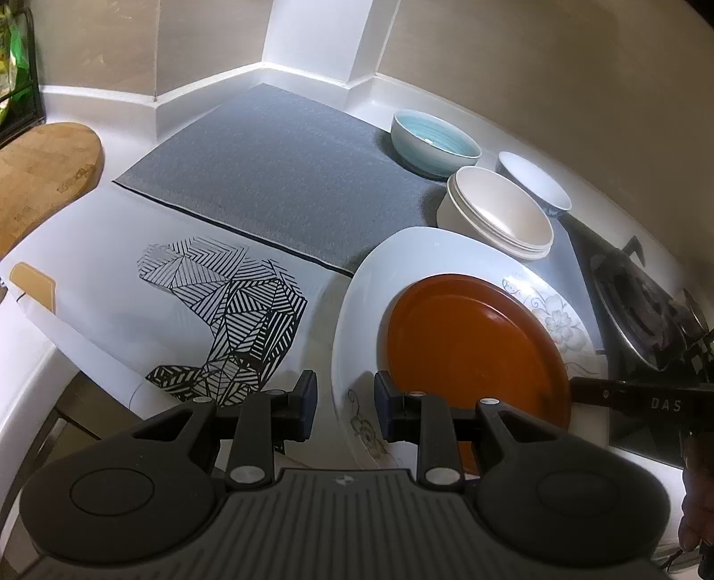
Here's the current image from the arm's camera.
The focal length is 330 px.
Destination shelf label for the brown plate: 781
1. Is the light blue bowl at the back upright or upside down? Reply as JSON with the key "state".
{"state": "upright"}
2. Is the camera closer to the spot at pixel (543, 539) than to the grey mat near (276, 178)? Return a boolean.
True
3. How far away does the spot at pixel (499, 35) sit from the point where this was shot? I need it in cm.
39.0
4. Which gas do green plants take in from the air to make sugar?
Carbon dioxide
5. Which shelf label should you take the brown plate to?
The brown plate should go to shelf 781.
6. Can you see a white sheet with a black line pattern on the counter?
Yes, you can.
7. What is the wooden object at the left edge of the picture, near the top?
It is a rounded wooden board that looks like a cutting board.
